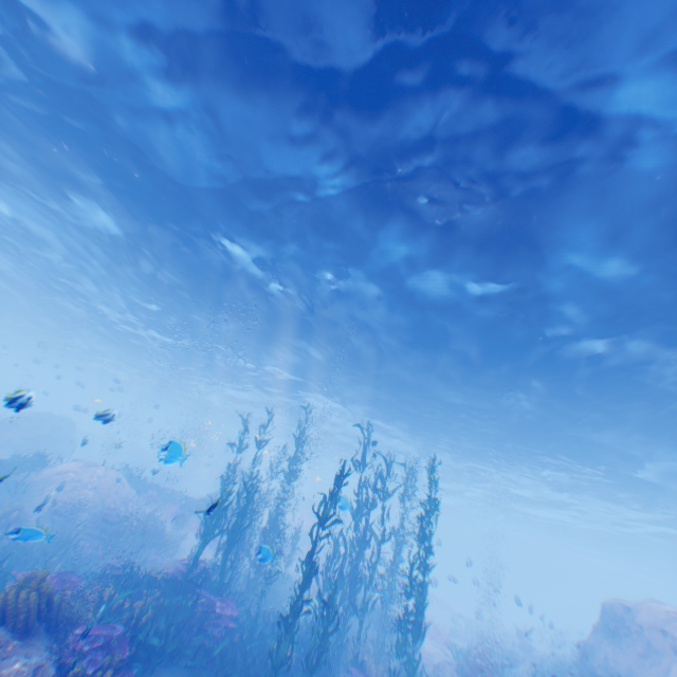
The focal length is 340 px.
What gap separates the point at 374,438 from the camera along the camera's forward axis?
3281 centimetres

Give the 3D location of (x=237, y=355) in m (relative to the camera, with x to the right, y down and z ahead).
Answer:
(-7.29, 1.26, 24.44)

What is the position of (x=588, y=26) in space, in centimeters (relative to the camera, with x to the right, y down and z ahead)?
(428, -532, 579)

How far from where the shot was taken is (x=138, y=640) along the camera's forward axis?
7840 mm

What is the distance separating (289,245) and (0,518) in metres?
16.3

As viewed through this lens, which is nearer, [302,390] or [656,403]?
[656,403]

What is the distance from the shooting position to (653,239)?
28.1 feet

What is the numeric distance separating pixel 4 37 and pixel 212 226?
6.80 metres

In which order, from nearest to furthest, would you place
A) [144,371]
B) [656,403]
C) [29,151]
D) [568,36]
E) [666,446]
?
[568,36], [29,151], [656,403], [666,446], [144,371]

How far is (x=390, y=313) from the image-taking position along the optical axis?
14.5 metres

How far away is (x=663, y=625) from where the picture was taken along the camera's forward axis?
13406mm

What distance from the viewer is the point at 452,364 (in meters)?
16.7

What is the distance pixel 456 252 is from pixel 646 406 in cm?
1214

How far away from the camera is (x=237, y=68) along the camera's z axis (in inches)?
314

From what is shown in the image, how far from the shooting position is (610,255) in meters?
9.27

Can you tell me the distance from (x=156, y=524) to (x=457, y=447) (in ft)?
72.1

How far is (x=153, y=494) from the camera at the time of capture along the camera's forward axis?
22953mm

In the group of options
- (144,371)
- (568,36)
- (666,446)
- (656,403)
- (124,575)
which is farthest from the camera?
(144,371)

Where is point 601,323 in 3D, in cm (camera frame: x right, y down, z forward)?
(892, -52, 1148)

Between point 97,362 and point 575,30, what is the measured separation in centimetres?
4779

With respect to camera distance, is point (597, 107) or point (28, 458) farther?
point (28, 458)

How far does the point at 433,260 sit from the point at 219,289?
1080 cm

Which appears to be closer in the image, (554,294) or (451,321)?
(554,294)
